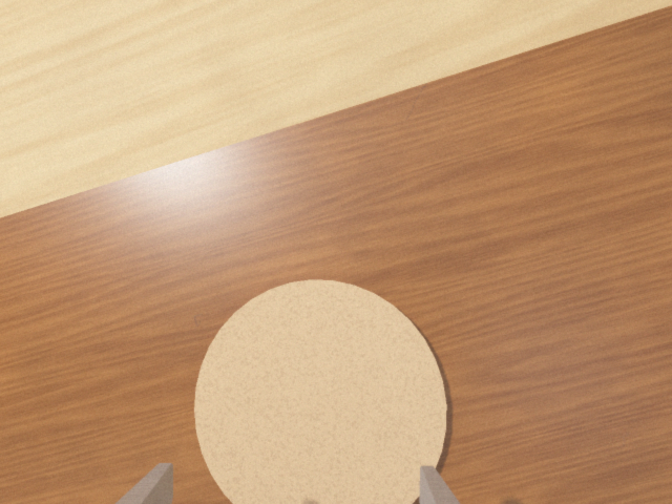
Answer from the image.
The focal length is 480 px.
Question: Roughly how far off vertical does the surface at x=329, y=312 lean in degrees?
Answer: 90

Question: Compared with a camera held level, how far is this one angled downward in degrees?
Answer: 80

